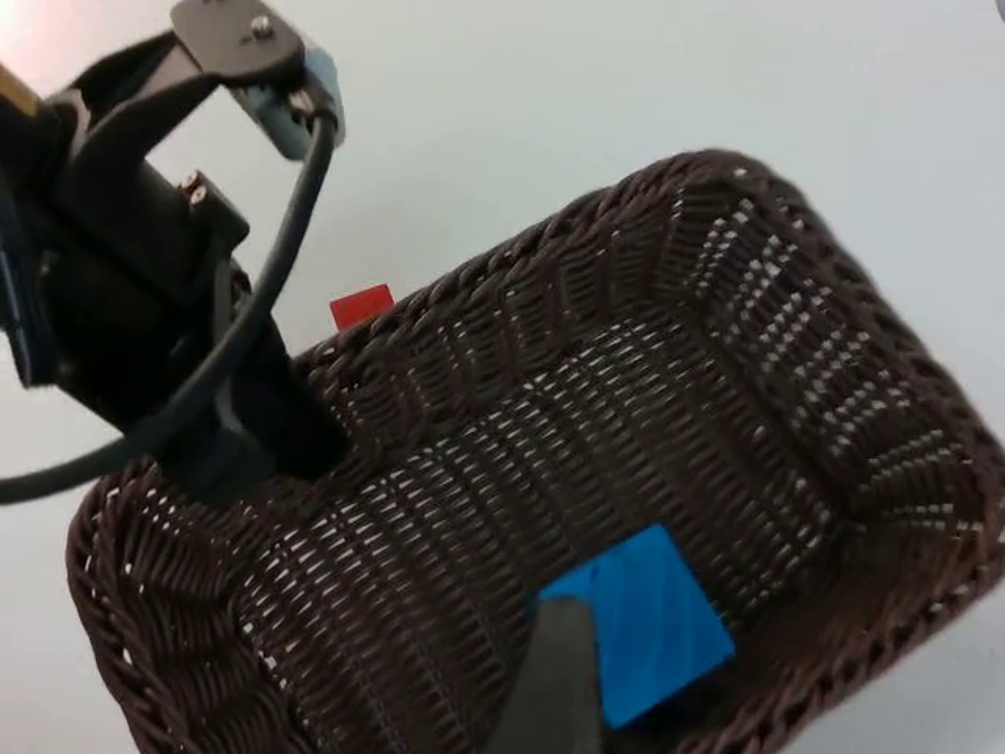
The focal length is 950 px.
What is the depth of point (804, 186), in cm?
51.2
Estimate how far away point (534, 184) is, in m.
0.517
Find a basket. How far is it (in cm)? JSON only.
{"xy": [676, 354], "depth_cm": 44.7}
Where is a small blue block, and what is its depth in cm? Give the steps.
Position in the image: (661, 635)
Endpoints: (598, 557), (675, 692)
Size in pixels = √((675 - 598)² + (692 - 557)²) = 155 px
Actual size ≈ 5.4 cm
Distance = focal length × actual size / size in pixels = 950 × 5.4 / 155 = 33.1 cm
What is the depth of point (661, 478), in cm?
42.2
